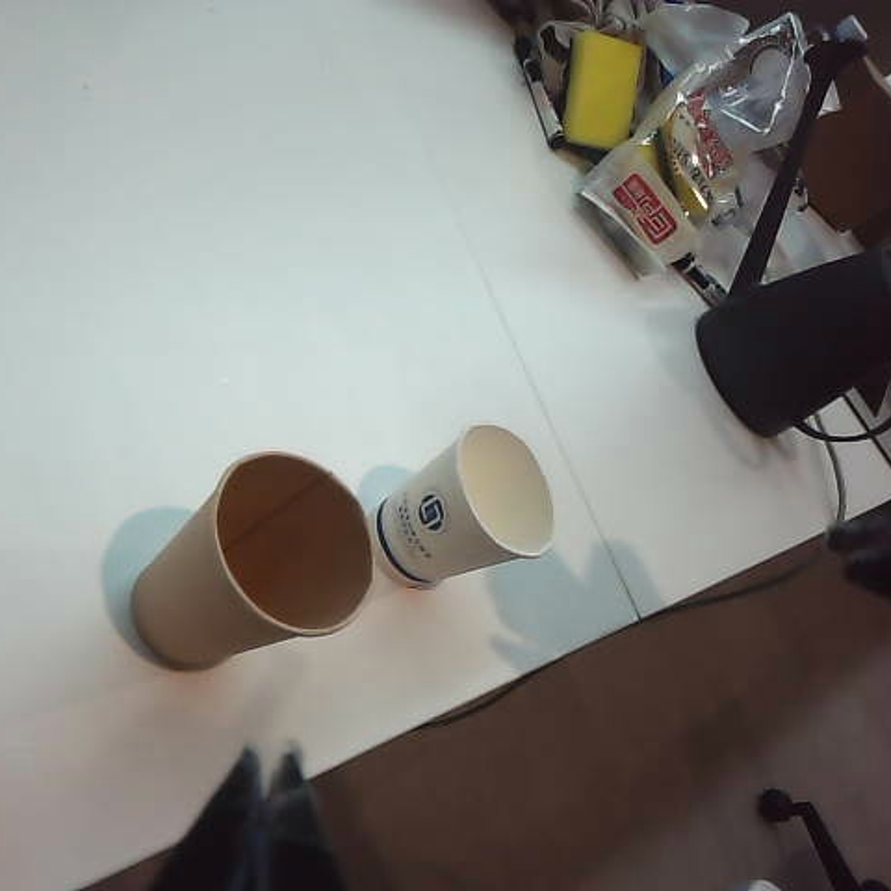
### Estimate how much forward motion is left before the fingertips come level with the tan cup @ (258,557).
24.4 cm

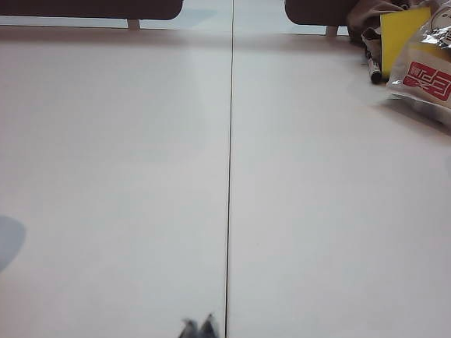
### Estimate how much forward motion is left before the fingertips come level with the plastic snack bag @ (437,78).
36.3 cm

